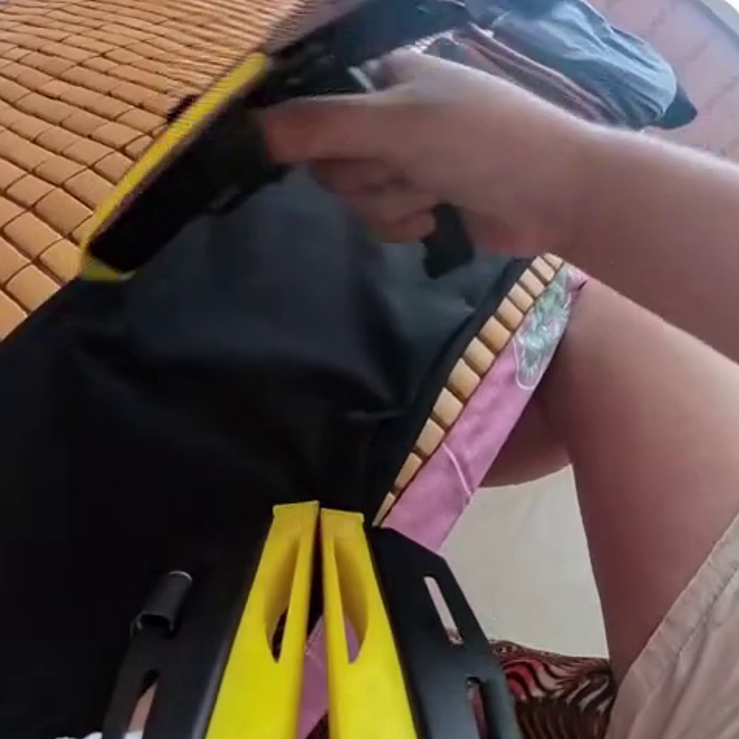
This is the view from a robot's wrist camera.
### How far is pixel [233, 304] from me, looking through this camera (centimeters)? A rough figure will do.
22 cm

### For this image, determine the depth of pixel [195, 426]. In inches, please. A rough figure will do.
7 in

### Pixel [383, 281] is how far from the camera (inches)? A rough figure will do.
10 in

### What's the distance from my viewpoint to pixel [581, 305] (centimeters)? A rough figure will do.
39 cm

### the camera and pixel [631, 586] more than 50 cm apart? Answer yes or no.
No

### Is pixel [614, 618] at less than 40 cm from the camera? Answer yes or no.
Yes

